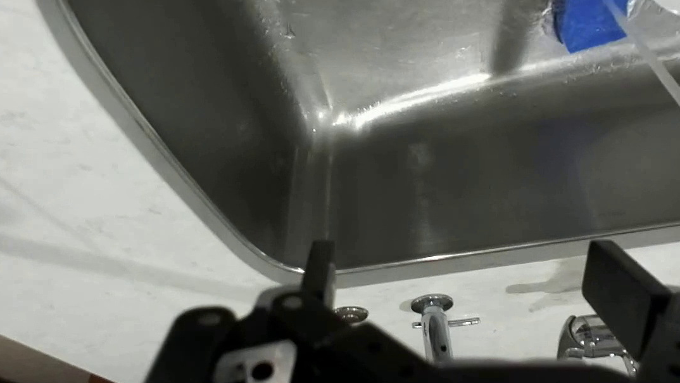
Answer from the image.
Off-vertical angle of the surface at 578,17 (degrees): 76
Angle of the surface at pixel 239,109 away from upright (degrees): 8
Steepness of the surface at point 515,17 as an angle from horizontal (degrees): 4
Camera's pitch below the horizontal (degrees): 38
